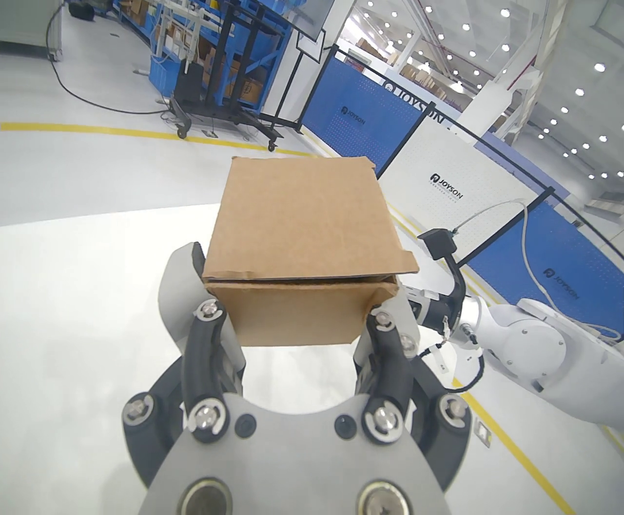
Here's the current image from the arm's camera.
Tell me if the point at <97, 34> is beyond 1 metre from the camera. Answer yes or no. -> Yes.
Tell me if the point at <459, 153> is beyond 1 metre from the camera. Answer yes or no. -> Yes.
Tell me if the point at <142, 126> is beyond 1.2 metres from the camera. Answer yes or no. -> Yes.
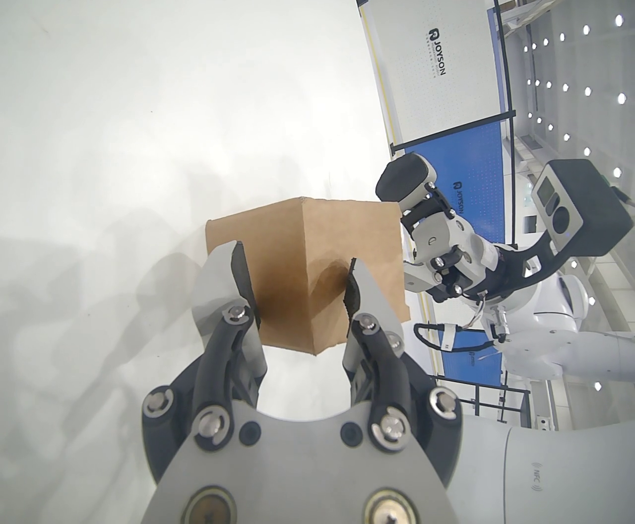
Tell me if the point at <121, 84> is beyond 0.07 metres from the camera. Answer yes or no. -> Yes.
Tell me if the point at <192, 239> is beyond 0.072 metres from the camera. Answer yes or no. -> Yes.
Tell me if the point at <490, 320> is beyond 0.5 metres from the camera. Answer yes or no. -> No.
